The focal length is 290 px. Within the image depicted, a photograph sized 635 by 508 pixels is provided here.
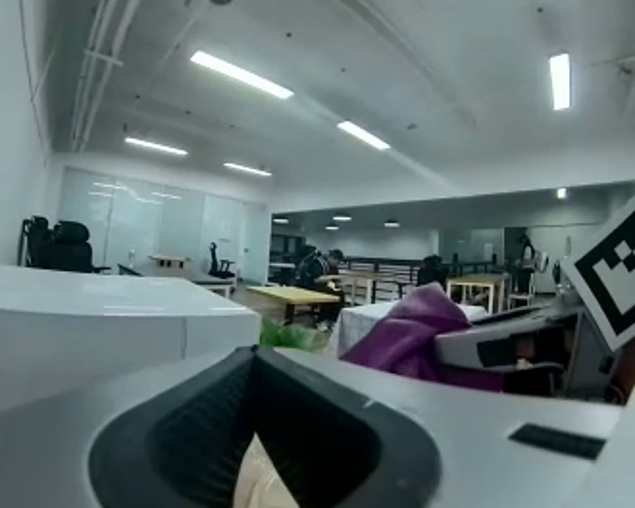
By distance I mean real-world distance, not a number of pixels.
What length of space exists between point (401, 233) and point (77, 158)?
6.203 metres

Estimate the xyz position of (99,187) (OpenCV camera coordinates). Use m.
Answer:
(-3.926, -1.124, 4.198)

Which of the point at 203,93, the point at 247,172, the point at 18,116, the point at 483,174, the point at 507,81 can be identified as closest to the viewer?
the point at 18,116

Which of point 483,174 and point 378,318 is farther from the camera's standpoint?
point 483,174

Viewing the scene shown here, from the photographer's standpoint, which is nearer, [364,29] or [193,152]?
[364,29]

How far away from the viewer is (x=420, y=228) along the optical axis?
17.743ft

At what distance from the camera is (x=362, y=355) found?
273 millimetres

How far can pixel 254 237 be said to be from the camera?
19.631 ft

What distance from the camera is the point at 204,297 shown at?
394 millimetres

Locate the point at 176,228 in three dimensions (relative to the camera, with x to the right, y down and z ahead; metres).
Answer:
(-2.748, -0.463, 5.208)

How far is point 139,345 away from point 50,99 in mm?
3775

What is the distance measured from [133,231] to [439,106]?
5.695 m

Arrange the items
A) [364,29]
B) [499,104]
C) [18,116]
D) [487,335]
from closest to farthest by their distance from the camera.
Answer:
[487,335] < [18,116] < [364,29] < [499,104]

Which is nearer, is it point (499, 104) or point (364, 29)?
point (364, 29)

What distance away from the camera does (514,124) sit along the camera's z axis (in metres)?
4.055

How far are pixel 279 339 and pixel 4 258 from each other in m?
2.637

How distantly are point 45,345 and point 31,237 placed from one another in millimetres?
3452

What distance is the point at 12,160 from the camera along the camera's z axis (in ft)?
4.308

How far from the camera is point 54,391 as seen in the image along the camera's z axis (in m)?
0.194

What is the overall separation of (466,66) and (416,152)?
204.0cm

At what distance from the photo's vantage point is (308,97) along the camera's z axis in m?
4.190

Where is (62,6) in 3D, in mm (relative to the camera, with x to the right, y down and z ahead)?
(-1944, -1954, 1205)

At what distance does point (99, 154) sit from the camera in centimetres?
412.3
